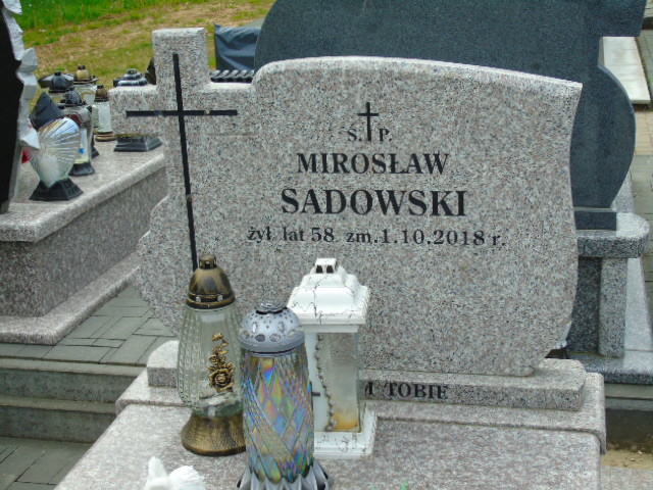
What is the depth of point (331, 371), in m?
1.801
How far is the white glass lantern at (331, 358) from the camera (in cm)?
187.4
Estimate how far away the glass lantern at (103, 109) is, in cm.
446.3
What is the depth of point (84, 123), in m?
3.752
